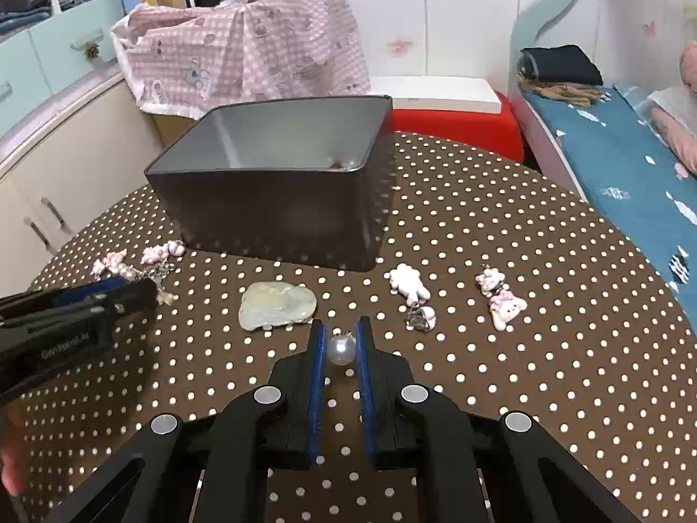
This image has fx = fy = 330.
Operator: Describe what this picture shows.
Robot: A black gripper holds a small shiny bead over a brown polka-dot tablecloth, with a dark open container, a pale stone and small charms on the table and a bed in the background.
Operator: If you measured the pale jade-like pendant at pixel (277, 306) with a tape, what would you get along its longest side?
Robot: 4.3 centimeters
Operator: Looking at this photo, is the open grey metal box at pixel (280, 196) or the silvery pearl bead at pixel (343, 349) farther from where the picture was taken?
Robot: the open grey metal box
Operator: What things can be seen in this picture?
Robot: Gripper, bead, pale stone, small charms, dark box, table, bed, cabinets
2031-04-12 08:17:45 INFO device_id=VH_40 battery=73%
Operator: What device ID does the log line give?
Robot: The device ID in the log line is VH_40.
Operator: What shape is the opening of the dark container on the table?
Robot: Roughly rectangular
